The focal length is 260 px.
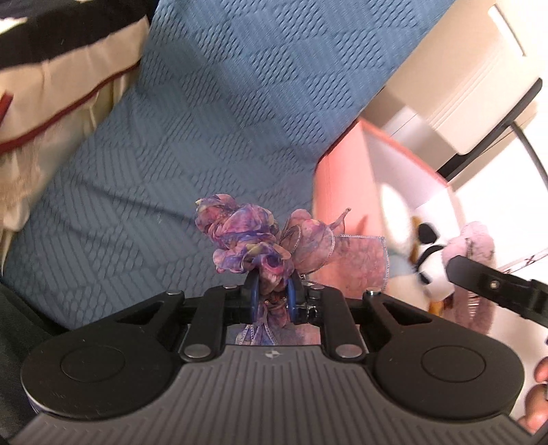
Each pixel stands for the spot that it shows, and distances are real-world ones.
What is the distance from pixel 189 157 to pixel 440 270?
38.1 centimetres

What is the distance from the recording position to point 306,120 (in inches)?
14.56

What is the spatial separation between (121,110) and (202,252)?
0.253m

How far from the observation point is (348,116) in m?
0.375

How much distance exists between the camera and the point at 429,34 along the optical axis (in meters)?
0.299

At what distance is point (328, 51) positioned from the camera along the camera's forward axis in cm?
28.5

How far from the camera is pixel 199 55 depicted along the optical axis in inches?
11.85

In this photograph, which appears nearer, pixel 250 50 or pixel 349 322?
pixel 349 322

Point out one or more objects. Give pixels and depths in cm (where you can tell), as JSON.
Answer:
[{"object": "blue quilted cover", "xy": [205, 119], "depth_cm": 37.0}, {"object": "pink plush toy", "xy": [474, 246]}, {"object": "pink box", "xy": [342, 191], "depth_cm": 39.8}]

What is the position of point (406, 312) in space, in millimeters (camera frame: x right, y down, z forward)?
(46, 33, 80)

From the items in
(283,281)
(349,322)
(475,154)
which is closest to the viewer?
(349,322)

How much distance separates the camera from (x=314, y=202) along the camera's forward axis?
1.436 ft

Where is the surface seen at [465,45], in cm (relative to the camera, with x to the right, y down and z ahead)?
(34.4, -32.0, 29.2)

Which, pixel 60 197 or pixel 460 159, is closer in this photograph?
pixel 60 197

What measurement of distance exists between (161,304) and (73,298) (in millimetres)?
232

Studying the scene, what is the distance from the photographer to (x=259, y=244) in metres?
0.146

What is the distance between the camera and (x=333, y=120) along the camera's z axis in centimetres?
37.9

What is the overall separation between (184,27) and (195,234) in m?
0.295
